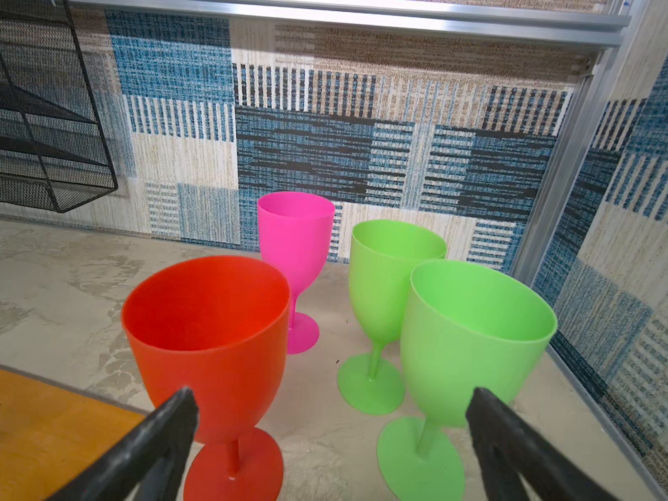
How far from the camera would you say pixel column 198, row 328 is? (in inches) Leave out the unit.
7.5
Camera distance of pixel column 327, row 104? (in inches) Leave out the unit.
19.2
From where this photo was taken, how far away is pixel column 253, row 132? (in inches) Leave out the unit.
20.4
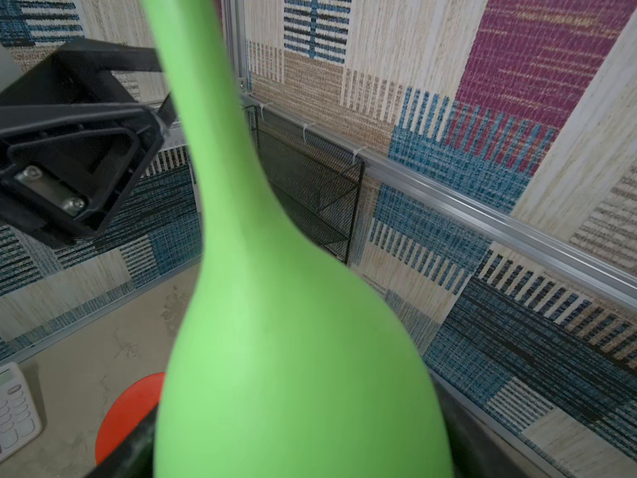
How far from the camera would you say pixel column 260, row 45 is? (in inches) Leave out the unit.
24.1
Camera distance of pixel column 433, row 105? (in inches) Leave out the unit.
17.2
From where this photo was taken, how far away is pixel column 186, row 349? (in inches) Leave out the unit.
2.5
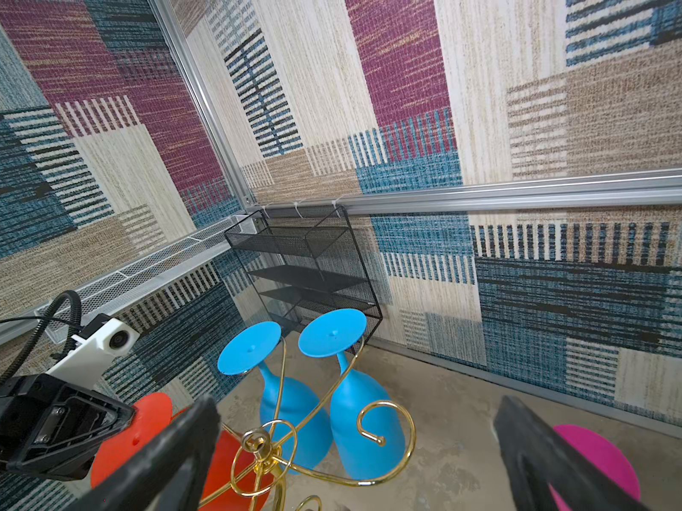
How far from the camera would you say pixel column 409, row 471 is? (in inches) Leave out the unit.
19.3
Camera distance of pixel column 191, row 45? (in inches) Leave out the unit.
28.4
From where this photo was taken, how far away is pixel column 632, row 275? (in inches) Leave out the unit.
15.1
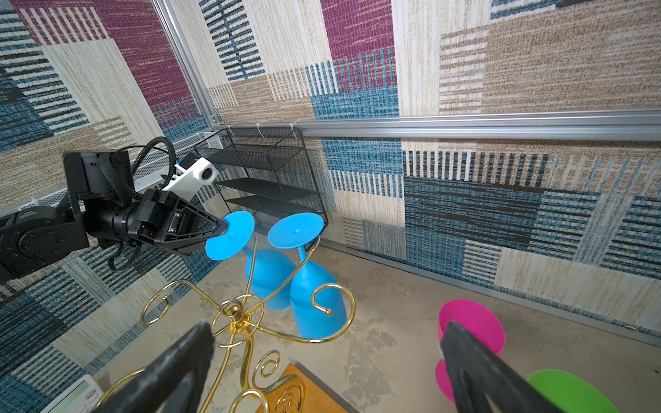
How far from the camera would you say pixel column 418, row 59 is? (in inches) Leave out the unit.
16.2
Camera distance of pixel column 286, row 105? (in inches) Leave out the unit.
24.3
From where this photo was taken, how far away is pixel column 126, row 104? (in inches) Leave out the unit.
24.7
